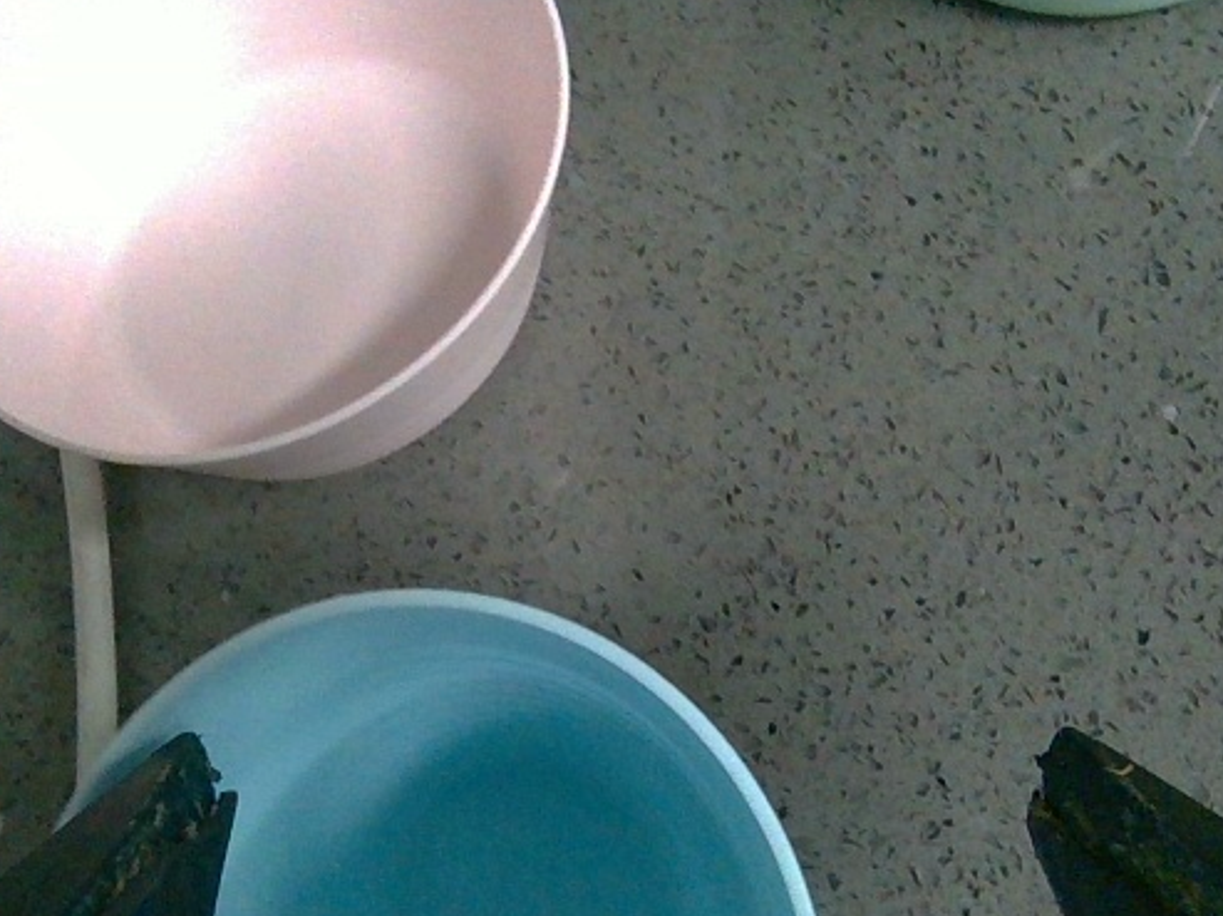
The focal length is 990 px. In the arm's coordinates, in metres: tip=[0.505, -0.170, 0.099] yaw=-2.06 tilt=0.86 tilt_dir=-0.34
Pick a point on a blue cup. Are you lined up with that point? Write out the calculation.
Blue cup: pixel (514, 884)
Spot straight below the gripper: (633, 796)
Gap right in the image ≈ -0.021 m
Gap up in the image ≈ -0.014 m
Image right, in the arm's axes = (cos(yaw), sin(yaw)) = (cos(-2.06), sin(-2.06)) = (-0.470, -0.883)
Image up, in the arm's axes = (-sin(yaw), cos(yaw)) = (0.883, -0.470)
Move = gap right * image right + gap up * image up = -0.021 * (-0.470, -0.883) + (-0.014) * (0.883, -0.470) = (-0.002, 0.025) m
New position = tip + move = (0.505, -0.170) + (-0.002, 0.025) = (0.503, -0.145) m
Length of the move = sqrt((-0.002)^2 + 0.025^2) = 0.025 m
Lined up (within 0.02 m)? 0.025 >= 0.02, so no
